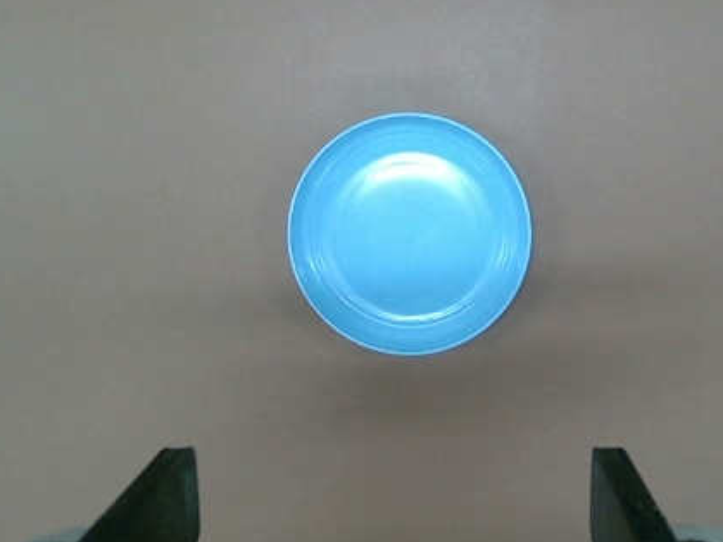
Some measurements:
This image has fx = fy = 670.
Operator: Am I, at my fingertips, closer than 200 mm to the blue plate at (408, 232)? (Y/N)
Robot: N
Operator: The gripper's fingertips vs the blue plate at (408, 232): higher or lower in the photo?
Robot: lower
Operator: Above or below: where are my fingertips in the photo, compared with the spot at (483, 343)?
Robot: below
